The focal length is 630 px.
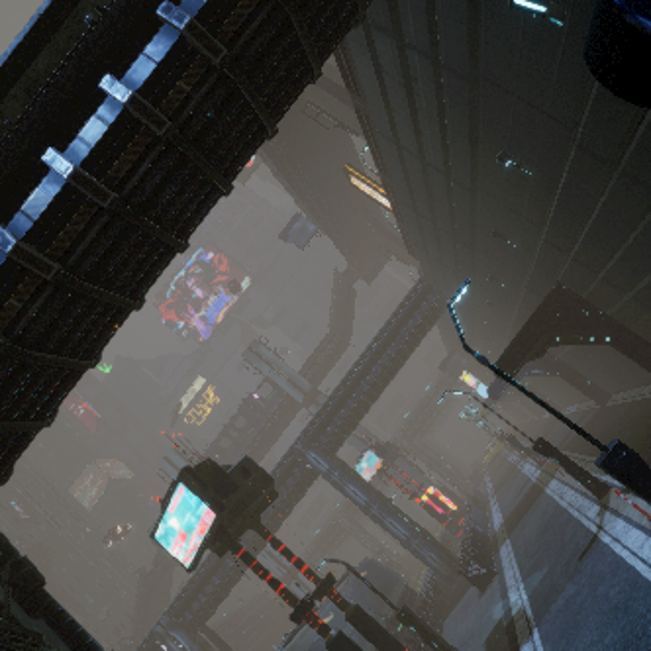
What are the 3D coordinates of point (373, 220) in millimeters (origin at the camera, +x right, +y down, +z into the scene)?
(4366, -9329, 55681)

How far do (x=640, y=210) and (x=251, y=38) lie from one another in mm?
8139

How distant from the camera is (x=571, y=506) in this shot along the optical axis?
21672 millimetres

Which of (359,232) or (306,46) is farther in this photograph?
(359,232)

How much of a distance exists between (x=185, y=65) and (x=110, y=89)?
3.67ft

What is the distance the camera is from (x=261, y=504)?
19900mm

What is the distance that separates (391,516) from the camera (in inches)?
1426

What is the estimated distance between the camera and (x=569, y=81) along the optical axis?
10.5m

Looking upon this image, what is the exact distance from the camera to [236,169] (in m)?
11.2

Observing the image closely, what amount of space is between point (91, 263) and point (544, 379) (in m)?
36.2

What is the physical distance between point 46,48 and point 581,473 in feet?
56.8

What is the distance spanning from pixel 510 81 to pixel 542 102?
72 centimetres

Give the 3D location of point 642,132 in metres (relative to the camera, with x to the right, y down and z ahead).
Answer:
(5.13, -3.12, 9.92)

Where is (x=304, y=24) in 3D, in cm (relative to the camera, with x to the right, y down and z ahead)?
(-31, -481, 1003)

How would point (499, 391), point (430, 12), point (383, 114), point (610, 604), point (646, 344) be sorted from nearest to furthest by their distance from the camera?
point (430, 12), point (610, 604), point (383, 114), point (646, 344), point (499, 391)

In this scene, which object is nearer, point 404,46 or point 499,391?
point 404,46

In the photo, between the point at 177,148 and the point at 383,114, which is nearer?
the point at 177,148

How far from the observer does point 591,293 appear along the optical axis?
61.4 ft

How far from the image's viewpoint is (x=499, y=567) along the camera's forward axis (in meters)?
26.3

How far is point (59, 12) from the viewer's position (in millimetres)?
8972

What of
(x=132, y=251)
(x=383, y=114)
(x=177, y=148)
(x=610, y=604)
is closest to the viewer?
(x=177, y=148)

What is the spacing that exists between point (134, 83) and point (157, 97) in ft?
1.17

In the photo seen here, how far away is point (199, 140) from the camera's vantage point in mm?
9990
